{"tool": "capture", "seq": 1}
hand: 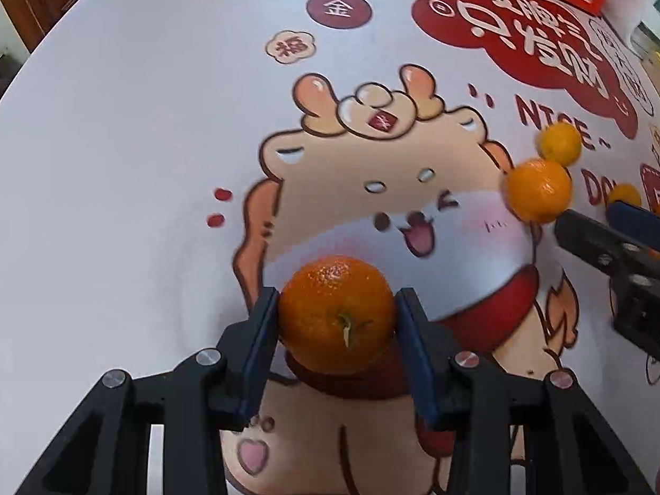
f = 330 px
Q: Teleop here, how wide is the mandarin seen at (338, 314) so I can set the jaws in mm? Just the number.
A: 38
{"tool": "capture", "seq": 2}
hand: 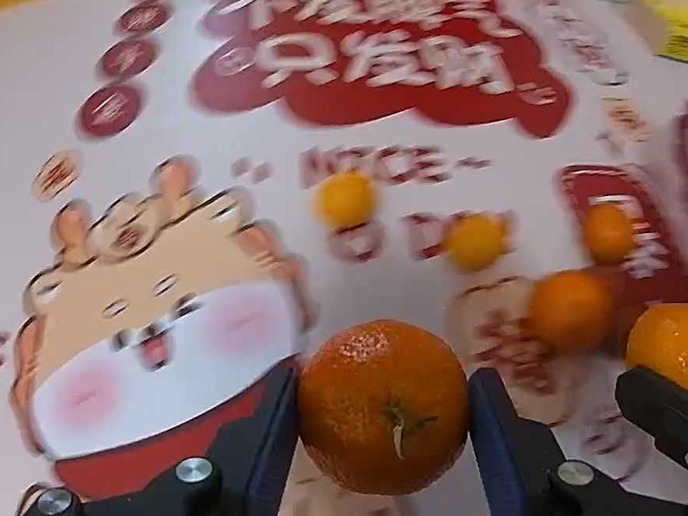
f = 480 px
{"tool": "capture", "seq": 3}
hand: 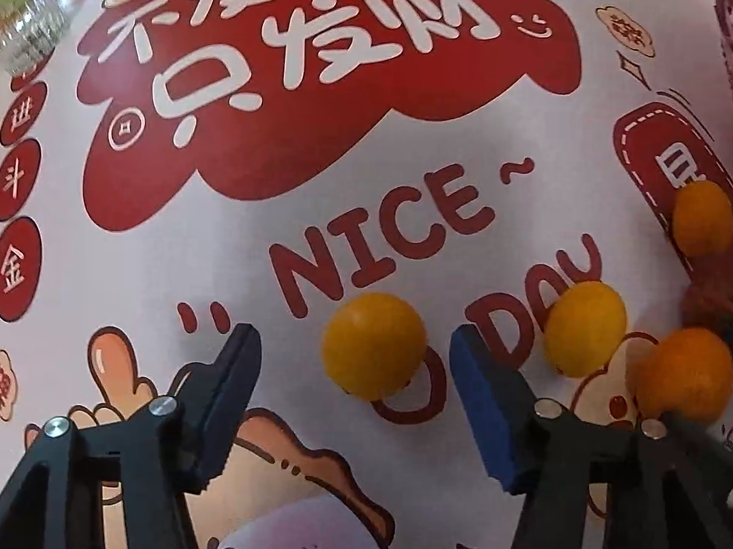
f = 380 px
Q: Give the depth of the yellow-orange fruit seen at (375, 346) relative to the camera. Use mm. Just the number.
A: 109
